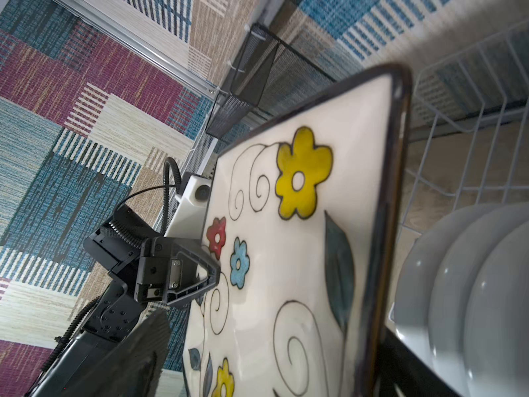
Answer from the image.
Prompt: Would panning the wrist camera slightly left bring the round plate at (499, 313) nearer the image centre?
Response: no

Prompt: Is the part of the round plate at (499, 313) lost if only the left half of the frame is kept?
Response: yes

